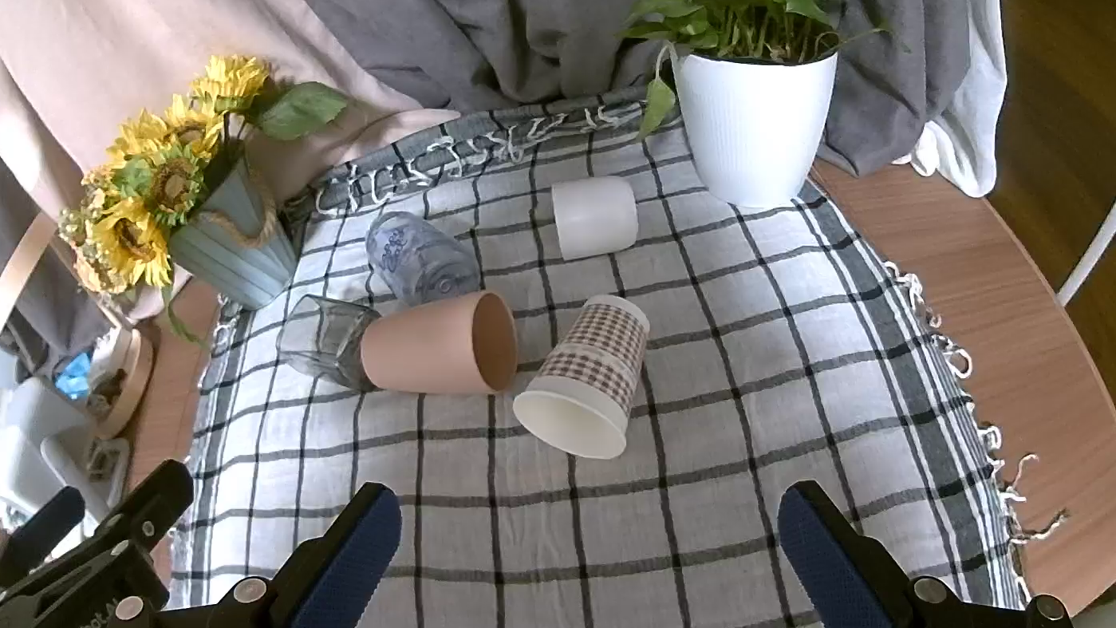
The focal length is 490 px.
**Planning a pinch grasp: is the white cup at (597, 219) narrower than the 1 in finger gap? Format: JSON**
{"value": false}

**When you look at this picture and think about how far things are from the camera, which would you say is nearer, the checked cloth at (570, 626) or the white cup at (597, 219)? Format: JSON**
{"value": "checked cloth"}

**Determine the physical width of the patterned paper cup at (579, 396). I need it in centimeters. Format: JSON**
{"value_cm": 6}

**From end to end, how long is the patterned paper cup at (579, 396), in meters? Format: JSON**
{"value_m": 0.11}

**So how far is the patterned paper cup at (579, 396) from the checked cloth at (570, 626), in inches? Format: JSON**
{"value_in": 6}

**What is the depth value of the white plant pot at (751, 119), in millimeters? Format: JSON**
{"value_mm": 332}

